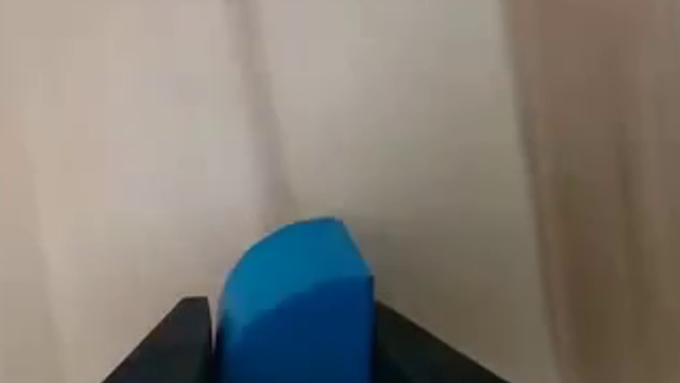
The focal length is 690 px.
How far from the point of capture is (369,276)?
0.092 m

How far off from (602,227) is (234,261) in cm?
6.4

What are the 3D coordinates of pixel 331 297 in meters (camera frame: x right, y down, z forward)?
(-0.001, 0.014, 0.090)

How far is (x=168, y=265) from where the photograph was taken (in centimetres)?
12.8

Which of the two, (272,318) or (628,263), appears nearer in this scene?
(272,318)

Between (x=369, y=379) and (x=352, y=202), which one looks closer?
(x=369, y=379)

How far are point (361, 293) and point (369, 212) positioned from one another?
3.7 cm

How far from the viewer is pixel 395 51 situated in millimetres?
125

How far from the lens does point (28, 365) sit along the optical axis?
5.08 inches

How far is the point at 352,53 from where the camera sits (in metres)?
0.126

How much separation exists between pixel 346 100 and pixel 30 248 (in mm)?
68

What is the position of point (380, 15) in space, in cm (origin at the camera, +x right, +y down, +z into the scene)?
(0.6, -3.1, 12.5)

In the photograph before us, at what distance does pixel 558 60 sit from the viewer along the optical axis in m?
0.125

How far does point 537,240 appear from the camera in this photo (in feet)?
0.411

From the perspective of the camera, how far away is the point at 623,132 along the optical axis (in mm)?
125

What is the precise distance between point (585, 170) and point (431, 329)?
0.037 metres

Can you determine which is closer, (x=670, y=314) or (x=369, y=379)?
(x=369, y=379)
